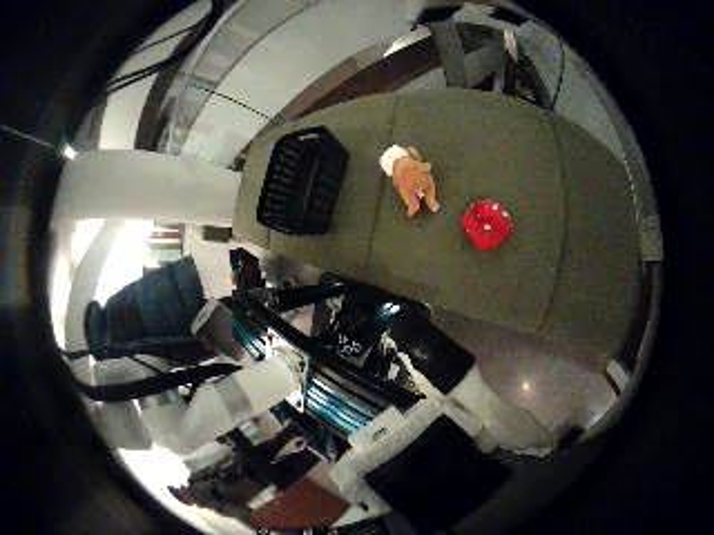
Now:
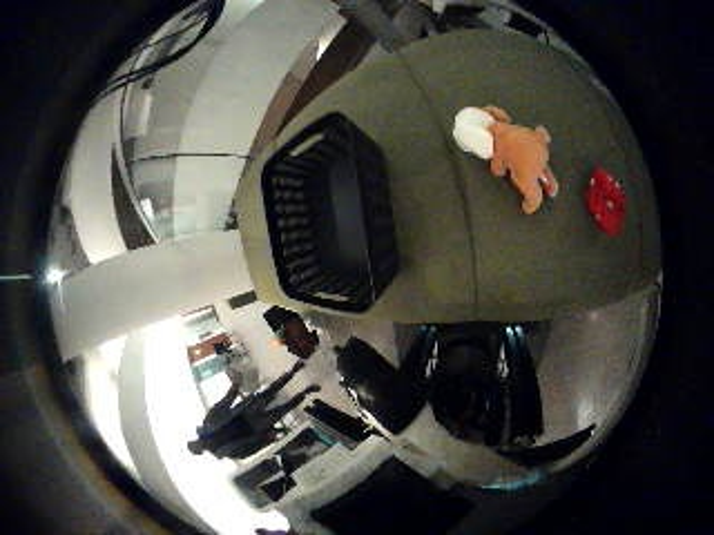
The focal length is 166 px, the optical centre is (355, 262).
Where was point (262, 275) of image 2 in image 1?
[245, 208]
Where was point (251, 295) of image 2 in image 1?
[227, 231]
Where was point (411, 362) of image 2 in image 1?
[311, 288]
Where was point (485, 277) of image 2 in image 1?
[374, 249]
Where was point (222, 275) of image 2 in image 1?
[211, 202]
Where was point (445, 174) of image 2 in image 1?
[374, 182]
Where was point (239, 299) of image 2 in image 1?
[213, 231]
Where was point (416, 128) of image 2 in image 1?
[374, 150]
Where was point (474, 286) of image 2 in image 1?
[366, 253]
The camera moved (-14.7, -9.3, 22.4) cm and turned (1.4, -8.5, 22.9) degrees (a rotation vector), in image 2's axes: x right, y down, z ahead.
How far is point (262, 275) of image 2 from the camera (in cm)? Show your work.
Same point in image 1: (245, 208)
Lens distortion: too large to triangulate
Depth: about 84.9 cm
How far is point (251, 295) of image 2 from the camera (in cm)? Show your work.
Same point in image 1: (227, 231)
Lens distortion: too large to triangulate
Depth: about 197.8 cm
